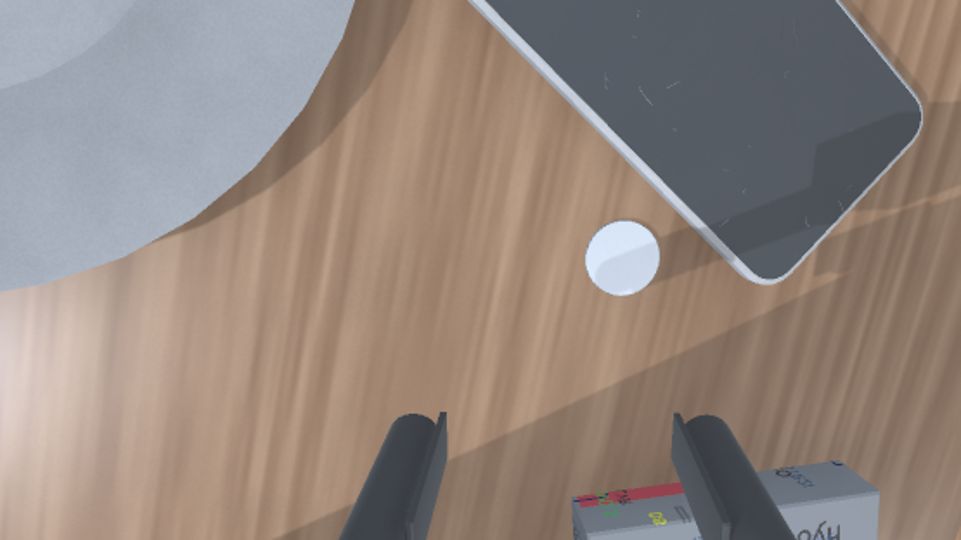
From the camera's perspective on the wrist, up or down to point at the phone?
Should be up.
vertical gripper-frame offset to the spot at pixel (558, 97)? A rough figure will do.
That's 70mm up, gripper frame.
Should the TCP slide left or right to align with the phone?
Right, no doubt.
Which one's closer to my fingers, the spot at pixel (532, 135) or the spot at pixel (267, 23)?
The spot at pixel (532, 135) is the closer one.
The coin: left or right of the hand?
Confirmed: right.
Please report the up or down distance, in the wrist camera image, between the gripper's pointing line and the coin. A rough figure will do.
Estimate: 23mm up.
